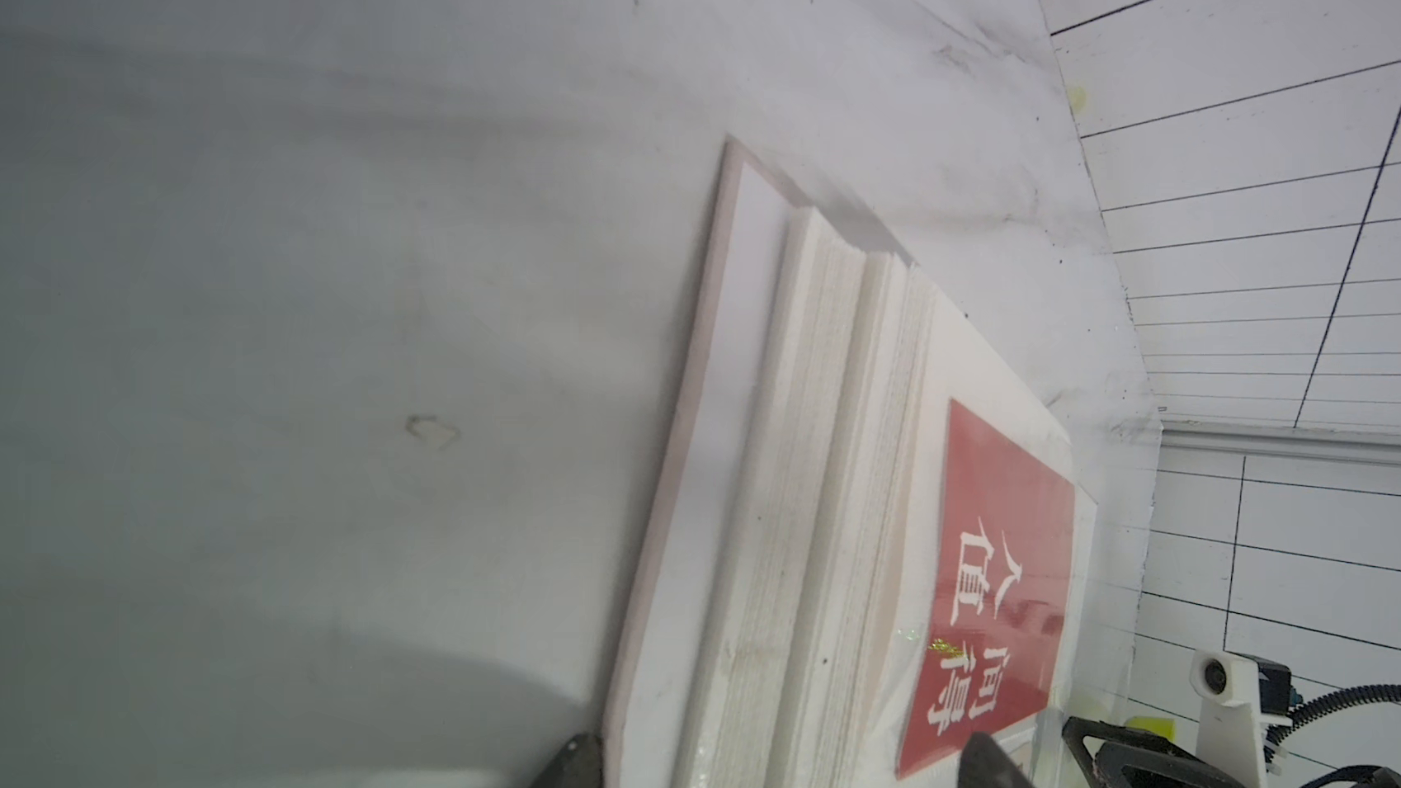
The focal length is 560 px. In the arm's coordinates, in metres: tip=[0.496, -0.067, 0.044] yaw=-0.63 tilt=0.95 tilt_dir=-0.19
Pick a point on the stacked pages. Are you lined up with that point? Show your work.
Stacked pages: pixel (804, 502)
Where the gripper would land if lowered vertically: (670, 706)
Error right in the picture ≈ 0.039 m
Error up in the picture ≈ 0.032 m
Picture right, in the arm's axes = (cos(yaw), sin(yaw)) = (cos(-0.63), sin(-0.63)) = (0.808, -0.589)
Picture up, in the arm's axes = (-sin(yaw), cos(yaw)) = (0.589, 0.808)
Move = error right × picture right + error up × picture up = 0.039 × (0.808, -0.589) + 0.032 × (0.589, 0.808) = (0.050, 0.003) m
New position = tip + move = (0.496, -0.067) + (0.050, 0.003) = (0.546, -0.064) m
Distance to move = √(0.050² + 0.003²) = 0.050 m
Lined up (within 0.02 m)? 0.050 ≥ 0.02, so no
